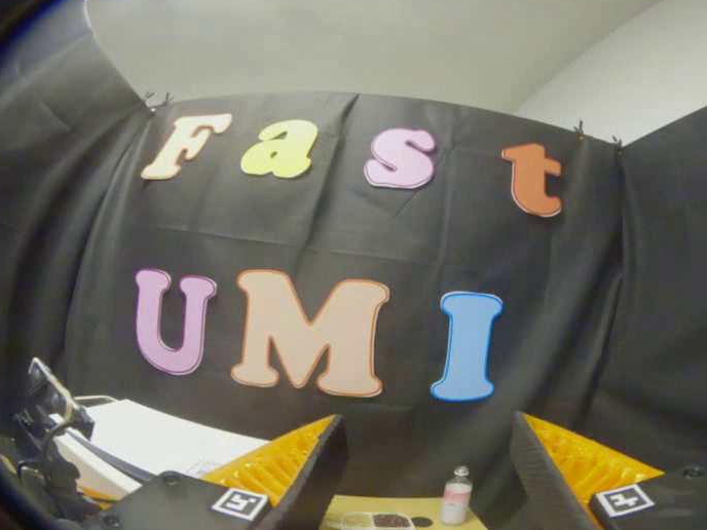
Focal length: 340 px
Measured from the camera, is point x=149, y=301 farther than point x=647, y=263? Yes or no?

yes

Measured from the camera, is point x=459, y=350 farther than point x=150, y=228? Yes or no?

no

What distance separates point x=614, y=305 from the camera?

25.7 in

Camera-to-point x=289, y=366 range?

30.4 in

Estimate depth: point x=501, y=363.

29.6 in

